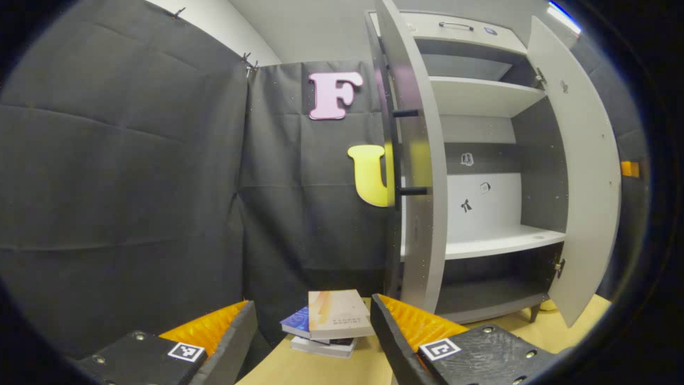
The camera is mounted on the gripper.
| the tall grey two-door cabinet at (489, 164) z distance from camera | 0.698 meters |
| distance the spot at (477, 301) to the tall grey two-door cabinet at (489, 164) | 0.522 meters |
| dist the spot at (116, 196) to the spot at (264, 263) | 0.712 meters |
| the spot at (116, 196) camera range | 0.398 meters |
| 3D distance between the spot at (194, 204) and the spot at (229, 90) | 0.694 meters |
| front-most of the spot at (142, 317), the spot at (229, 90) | the spot at (142, 317) |
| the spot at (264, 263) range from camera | 0.940 meters |
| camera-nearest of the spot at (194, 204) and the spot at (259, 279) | the spot at (194, 204) |
